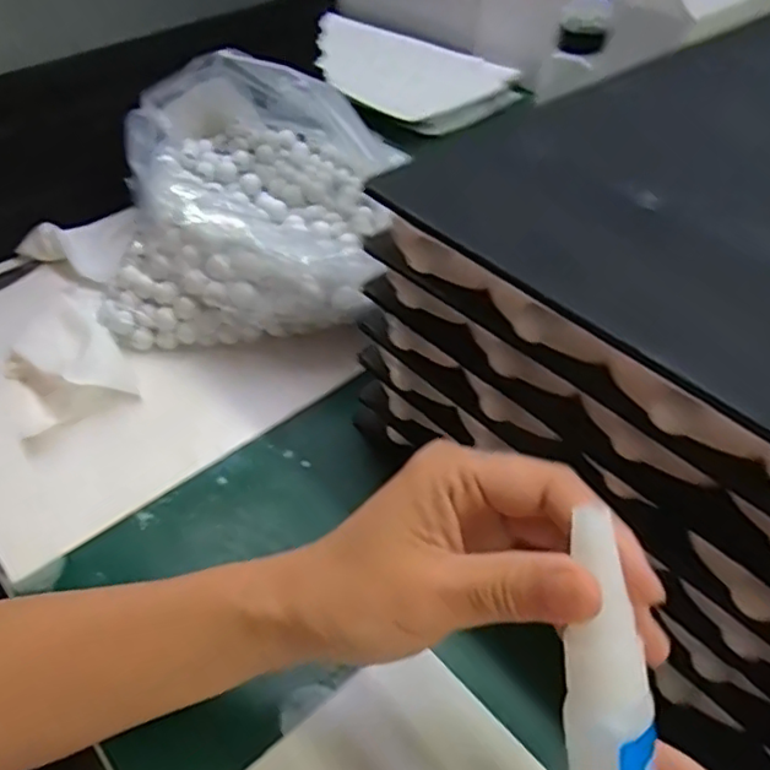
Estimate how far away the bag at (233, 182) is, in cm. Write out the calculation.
Endpoints: (127, 157), (406, 157)
True span ~ 20.6 cm
Span in pixels = 406 - 127 = 279 px
Focal length ~ 700 px
Depth = focal length * true span / span in pixels = 700 * 20.6 / 279 = 51.7 cm
